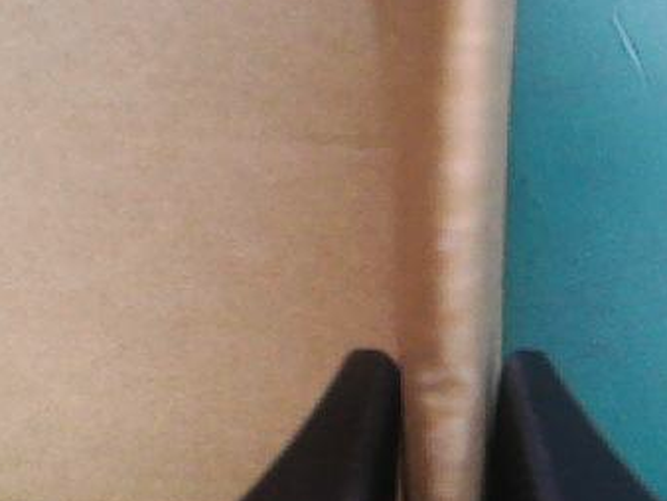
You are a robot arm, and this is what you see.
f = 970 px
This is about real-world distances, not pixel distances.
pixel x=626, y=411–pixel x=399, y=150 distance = 2.6 in.
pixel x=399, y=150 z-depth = 6.8 in.
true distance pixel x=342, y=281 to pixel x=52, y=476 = 2.9 in.
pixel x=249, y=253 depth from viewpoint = 7.3 in.
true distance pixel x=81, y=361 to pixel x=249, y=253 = 1.6 in.
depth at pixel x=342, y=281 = 7.2 in.
